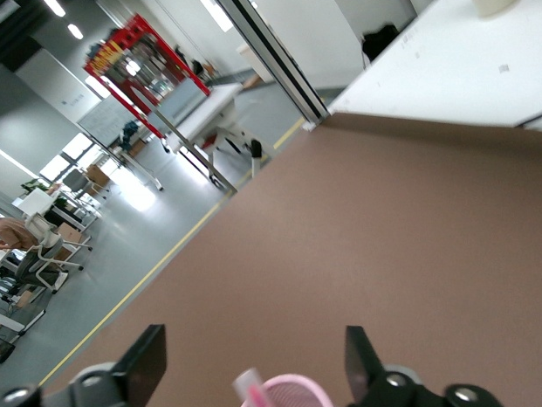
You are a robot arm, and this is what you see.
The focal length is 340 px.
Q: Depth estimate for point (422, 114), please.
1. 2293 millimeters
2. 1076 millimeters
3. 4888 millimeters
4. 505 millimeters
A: 4
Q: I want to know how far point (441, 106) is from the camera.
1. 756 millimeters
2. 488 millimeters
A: 2
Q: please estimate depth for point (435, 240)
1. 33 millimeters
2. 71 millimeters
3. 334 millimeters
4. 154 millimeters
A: 3
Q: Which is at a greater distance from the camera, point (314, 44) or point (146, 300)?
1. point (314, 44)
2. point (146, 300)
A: 1
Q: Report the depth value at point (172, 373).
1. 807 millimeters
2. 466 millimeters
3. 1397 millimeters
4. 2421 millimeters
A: 2
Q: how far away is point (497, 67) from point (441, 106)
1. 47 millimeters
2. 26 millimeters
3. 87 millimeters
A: 3
